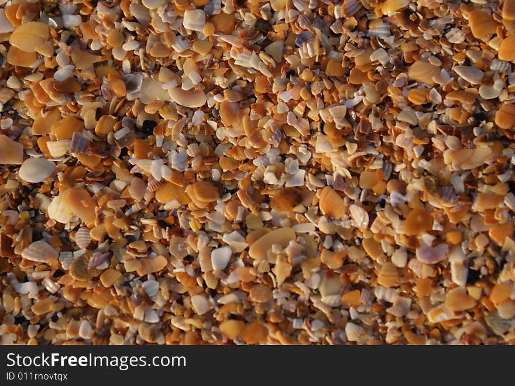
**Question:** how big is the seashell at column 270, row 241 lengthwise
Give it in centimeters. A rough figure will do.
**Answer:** I make the seashell at column 270, row 241 about 2 cm.

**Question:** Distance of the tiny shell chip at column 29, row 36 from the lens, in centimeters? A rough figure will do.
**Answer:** That's 30 cm.

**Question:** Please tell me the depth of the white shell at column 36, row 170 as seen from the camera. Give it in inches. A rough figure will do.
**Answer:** Roughly 12 in.

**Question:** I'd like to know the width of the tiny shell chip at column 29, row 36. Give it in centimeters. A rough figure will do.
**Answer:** About 1 cm, judging by the image.

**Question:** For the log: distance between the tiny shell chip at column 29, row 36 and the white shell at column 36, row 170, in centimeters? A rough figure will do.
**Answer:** Roughly 5 cm.

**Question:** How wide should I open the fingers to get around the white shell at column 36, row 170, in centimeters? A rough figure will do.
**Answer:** Maybe 1 cm.

